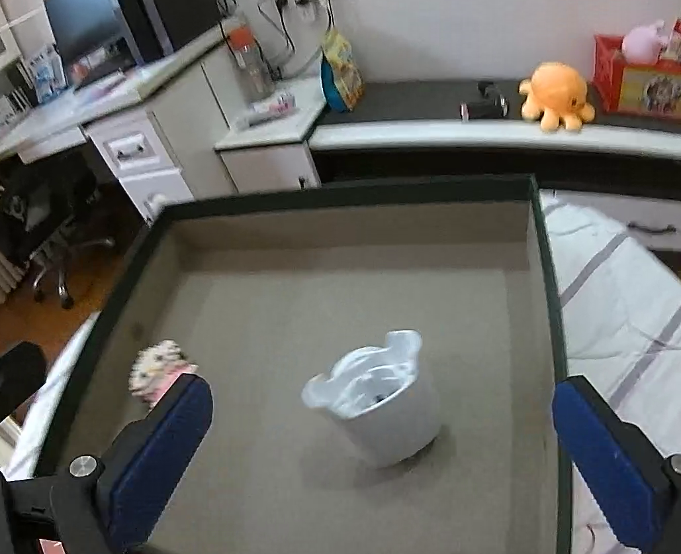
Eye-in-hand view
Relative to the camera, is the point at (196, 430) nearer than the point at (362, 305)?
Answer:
Yes.
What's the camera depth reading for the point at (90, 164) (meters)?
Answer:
1.897
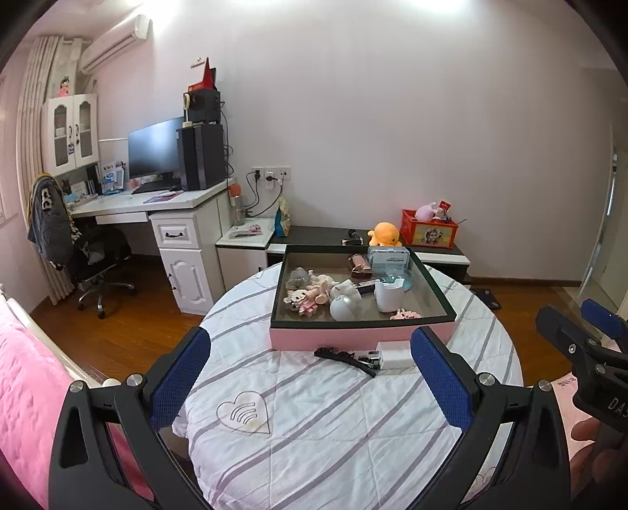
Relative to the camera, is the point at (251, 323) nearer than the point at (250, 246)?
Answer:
Yes.
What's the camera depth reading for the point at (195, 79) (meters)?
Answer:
0.976
